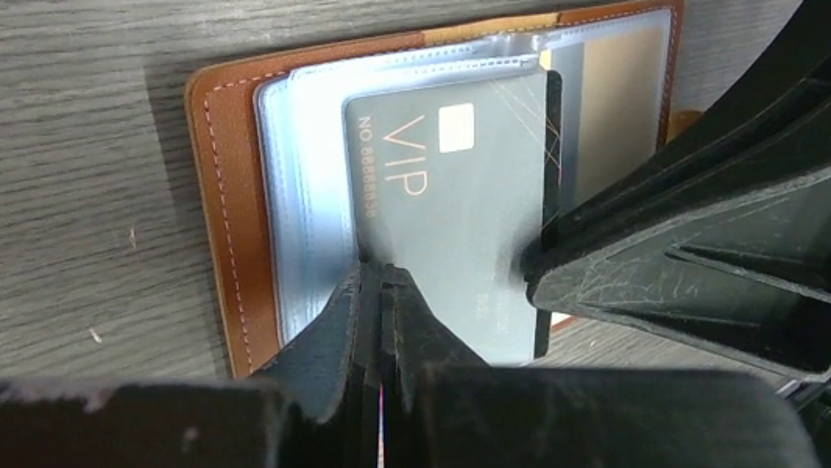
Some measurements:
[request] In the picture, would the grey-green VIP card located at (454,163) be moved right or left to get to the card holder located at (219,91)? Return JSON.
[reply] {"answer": "left"}
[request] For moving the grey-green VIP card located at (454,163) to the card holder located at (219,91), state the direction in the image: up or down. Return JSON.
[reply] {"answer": "up"}
